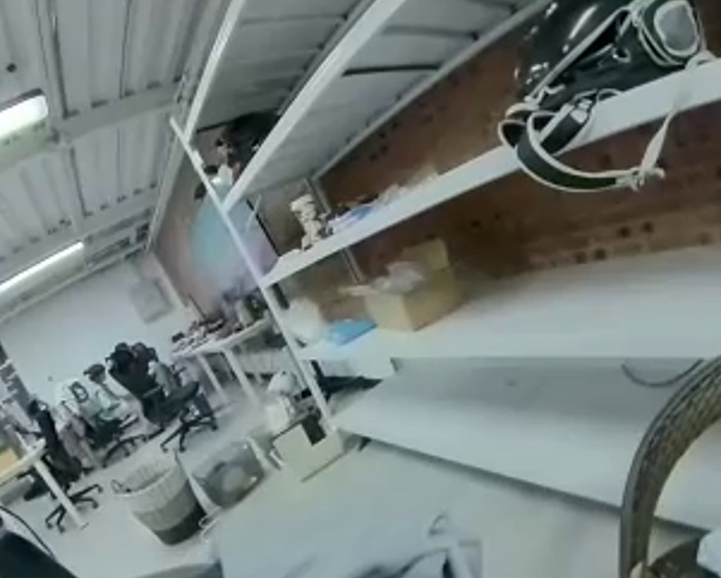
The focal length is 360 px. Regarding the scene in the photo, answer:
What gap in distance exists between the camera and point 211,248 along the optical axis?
2553 mm

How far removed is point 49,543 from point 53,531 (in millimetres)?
207

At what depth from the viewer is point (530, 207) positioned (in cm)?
142.7

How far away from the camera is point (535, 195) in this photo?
139.4cm

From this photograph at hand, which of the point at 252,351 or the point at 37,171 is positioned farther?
the point at 252,351

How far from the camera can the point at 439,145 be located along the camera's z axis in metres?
1.58

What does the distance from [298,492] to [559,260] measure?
154.7 centimetres

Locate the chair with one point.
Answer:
[667,461]

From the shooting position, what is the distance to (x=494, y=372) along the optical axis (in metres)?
1.70

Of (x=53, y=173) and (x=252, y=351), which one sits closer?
(x=53, y=173)

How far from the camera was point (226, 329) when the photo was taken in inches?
124.22

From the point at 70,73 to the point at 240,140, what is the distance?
1562 mm

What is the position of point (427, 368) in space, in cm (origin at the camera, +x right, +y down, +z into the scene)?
(39.0, 43.5, 207.3)

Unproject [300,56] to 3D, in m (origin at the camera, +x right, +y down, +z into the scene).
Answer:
(-0.216, -1.090, 1.623)

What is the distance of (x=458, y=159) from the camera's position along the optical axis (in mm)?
1554

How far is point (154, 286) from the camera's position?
4.77 m

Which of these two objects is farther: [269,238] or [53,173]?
[53,173]

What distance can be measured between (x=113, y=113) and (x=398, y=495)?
3162 millimetres
